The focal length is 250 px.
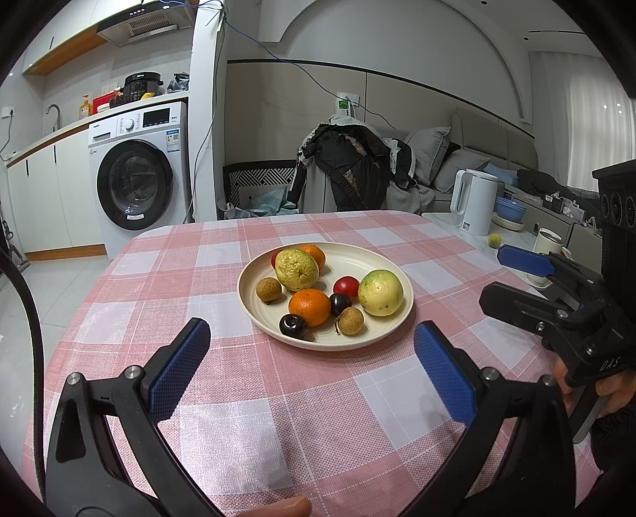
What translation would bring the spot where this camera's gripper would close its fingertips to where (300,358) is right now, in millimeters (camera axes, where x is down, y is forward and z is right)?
(61, 70, -9)

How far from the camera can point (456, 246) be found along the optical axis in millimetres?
423

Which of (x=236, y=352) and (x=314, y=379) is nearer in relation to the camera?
(x=314, y=379)

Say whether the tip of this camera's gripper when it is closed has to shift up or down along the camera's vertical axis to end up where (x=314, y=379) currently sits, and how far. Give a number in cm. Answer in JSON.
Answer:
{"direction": "down", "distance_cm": 7.2}

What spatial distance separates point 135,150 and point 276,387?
1.225m

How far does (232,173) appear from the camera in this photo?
1.567 m

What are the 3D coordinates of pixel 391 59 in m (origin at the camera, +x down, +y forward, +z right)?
(-1.503, 1.426, 0.635)

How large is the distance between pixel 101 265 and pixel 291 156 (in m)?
1.484

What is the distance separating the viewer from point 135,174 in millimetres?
1112

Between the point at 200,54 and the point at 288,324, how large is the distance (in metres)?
1.280

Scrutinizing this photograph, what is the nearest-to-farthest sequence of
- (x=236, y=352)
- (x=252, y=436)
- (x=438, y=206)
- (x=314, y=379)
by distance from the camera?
(x=252, y=436) < (x=314, y=379) < (x=236, y=352) < (x=438, y=206)

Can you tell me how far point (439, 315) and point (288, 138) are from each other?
5.265 feet

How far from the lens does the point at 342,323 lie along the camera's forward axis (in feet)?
0.711

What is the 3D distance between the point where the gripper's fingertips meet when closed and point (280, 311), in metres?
0.129

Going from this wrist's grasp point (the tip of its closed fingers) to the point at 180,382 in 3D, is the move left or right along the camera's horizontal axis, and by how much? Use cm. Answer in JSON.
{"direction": "left", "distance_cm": 4.5}

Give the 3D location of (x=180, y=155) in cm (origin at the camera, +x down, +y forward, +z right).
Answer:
(-44.5, 98.7, -62.1)

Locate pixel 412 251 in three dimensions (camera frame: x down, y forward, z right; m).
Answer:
(0.003, 0.403, 0.177)

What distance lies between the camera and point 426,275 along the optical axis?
332 mm

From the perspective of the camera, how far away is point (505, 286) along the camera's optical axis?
97mm

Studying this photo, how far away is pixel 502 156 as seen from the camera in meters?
1.893

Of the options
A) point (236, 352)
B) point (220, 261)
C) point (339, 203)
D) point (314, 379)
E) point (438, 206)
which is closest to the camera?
point (314, 379)

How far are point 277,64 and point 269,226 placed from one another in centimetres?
148.1

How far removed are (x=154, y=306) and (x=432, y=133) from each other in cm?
158.1

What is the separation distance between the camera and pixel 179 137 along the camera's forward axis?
94.7 cm

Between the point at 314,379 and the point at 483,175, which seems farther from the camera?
the point at 483,175

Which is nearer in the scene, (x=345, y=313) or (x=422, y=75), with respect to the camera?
(x=345, y=313)

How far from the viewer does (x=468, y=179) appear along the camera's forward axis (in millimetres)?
686
